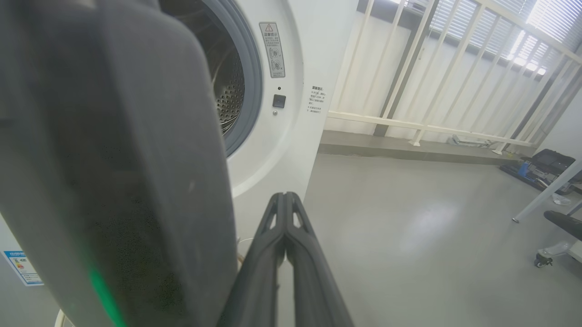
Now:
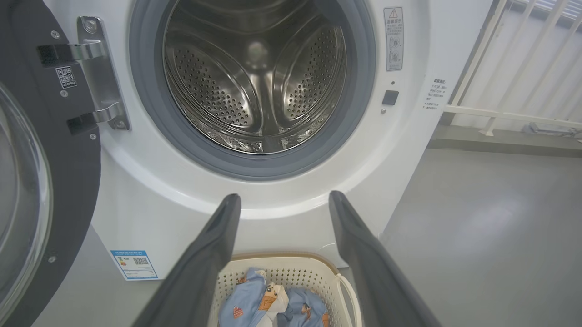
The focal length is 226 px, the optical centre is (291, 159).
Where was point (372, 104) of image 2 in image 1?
[264, 107]
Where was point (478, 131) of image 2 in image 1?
[408, 141]
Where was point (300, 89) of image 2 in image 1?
[226, 95]
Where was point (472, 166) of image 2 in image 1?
[400, 172]
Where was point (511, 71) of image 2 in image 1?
[432, 89]
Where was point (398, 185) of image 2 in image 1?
[299, 181]
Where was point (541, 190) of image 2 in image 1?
[456, 192]
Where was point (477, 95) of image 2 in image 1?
[405, 110]
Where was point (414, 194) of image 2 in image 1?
[343, 197]
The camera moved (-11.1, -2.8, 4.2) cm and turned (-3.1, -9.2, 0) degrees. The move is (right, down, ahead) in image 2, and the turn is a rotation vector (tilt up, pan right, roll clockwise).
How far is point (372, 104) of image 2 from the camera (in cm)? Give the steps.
Match in image 1: (264, 107)
Lens distortion: small
Corrected for the turn = (264, 107) rotated by (3.1, 9.2, 0) degrees = (300, 94)
Shift in x = 300 - 372 = -72 px
Pixels from centre = 300 - 291 = 9 px
Depth = (focal length * move right - pixels from centre * move ahead) / shift = (226 * (-11.1) - 9 * 4.2) / (-72) = (-2508.6 - 37.8) / (-72) = -2546.4 / (-72) = 35.4 cm
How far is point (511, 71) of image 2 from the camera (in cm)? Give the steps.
Match in image 1: (432, 89)
Lens distortion: too large to triangulate
Estimated depth ≈ 123.1 cm
